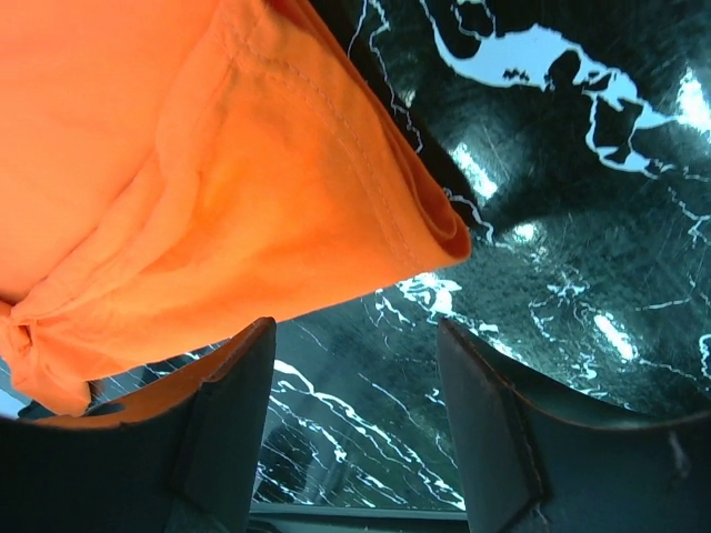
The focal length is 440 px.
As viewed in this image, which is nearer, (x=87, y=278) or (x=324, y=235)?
(x=324, y=235)

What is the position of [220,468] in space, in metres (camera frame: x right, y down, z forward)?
(-0.029, 0.041, 0.090)

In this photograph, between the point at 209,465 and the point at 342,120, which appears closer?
the point at 209,465

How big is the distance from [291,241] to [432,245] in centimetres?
6.7

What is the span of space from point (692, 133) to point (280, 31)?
10.9 centimetres

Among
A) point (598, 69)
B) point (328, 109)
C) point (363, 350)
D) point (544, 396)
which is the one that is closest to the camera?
point (544, 396)

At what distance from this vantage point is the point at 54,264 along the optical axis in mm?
308

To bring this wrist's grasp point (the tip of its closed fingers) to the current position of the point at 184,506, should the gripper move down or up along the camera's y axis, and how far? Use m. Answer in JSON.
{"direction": "down", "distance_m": 0.020}

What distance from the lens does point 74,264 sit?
0.277m

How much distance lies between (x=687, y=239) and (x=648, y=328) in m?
0.039

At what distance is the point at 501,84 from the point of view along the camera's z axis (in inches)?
4.68

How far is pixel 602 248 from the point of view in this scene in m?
0.139

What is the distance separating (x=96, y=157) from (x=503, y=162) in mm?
189

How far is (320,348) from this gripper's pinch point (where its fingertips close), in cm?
10.1

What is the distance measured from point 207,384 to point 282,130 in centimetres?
9.2

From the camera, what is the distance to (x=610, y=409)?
0.238 ft

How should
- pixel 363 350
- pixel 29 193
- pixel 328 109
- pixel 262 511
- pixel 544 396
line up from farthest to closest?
1. pixel 262 511
2. pixel 29 193
3. pixel 363 350
4. pixel 328 109
5. pixel 544 396

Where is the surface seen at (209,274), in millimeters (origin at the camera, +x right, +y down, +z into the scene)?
(-79, 2, 227)

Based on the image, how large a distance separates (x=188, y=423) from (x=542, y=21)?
4.68 inches

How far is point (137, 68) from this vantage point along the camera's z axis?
6.42 inches

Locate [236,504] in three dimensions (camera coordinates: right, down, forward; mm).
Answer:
(-29, 55, 101)

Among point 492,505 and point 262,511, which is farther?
point 262,511

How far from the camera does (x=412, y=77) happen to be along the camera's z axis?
0.127 metres

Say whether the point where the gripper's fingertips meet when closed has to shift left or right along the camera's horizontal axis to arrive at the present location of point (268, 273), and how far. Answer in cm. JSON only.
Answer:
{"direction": "left", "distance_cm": 4.1}

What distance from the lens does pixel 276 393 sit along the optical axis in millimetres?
308

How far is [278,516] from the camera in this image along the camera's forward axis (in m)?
0.543

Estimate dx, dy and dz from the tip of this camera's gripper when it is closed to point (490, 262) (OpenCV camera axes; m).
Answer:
(0.050, -0.023, 0.011)
